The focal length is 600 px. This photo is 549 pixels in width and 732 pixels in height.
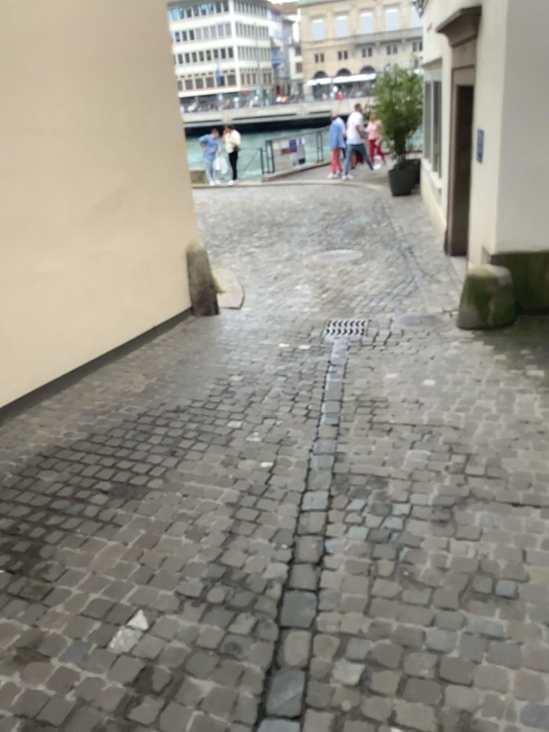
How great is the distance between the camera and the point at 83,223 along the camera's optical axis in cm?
436

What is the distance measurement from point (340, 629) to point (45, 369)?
288cm

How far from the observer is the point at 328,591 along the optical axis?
223 centimetres

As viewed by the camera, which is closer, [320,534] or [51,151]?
[320,534]

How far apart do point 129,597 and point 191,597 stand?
0.24 meters

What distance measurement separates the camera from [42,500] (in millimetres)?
2924

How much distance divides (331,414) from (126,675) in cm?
206

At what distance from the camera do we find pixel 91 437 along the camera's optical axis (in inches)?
139

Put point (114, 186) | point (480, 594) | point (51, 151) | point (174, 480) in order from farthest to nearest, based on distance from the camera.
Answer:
point (114, 186) → point (51, 151) → point (174, 480) → point (480, 594)

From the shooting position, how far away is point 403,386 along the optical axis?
13.0ft

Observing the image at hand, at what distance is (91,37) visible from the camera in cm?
434

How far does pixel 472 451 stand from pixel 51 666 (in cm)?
215

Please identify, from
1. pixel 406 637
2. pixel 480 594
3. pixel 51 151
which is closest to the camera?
pixel 406 637

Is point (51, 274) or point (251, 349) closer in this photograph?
point (51, 274)

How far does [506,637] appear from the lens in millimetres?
1922

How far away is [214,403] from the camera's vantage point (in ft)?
12.9

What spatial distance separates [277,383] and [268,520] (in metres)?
1.61

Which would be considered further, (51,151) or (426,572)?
(51,151)

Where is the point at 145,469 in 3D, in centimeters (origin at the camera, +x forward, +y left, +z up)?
(317, 67, -59)

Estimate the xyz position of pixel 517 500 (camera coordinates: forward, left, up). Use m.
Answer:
(2.64, -1.08, -0.63)

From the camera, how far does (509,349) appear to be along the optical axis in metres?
4.43

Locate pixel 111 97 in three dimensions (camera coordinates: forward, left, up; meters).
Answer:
(4.65, 1.25, 2.02)

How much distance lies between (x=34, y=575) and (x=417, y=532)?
157cm
